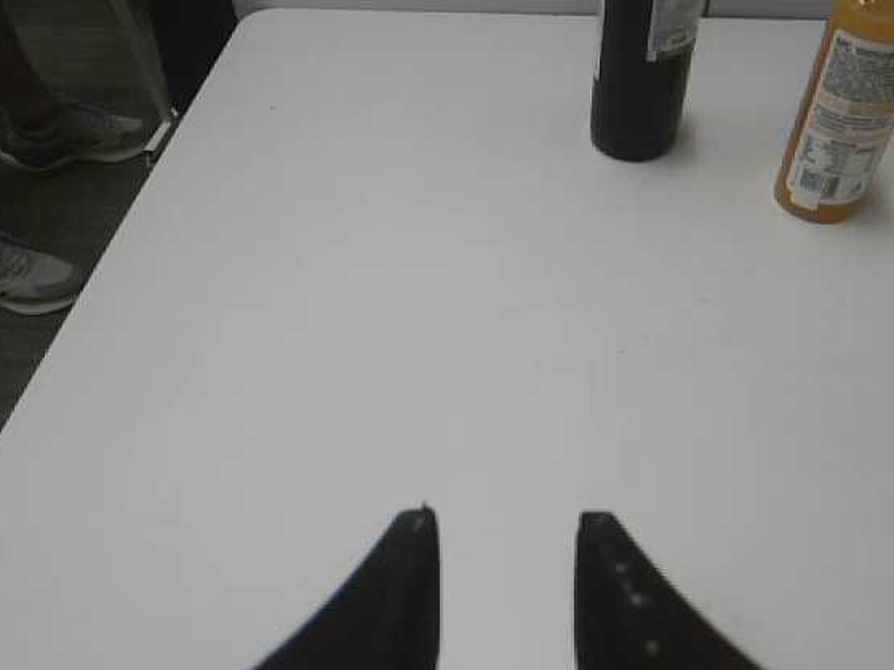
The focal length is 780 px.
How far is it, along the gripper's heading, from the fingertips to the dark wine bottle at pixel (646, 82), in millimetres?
405 mm
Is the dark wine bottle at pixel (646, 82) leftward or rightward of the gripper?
Right
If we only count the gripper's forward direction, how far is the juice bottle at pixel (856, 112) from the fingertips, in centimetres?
33.8 cm
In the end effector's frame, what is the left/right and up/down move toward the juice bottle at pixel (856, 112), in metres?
0.190 m right and 0.043 m up
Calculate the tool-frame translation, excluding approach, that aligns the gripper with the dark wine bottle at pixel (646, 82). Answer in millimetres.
91 mm right and 57 mm up
